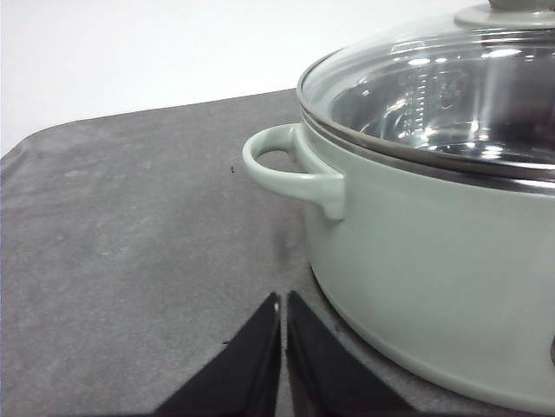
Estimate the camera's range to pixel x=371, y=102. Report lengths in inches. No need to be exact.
12
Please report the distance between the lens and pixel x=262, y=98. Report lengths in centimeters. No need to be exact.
71
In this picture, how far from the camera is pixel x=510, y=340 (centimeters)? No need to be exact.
16
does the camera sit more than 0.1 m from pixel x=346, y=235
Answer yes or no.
Yes
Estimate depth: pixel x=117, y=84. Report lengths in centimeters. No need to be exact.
68
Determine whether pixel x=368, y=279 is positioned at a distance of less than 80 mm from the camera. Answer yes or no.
No
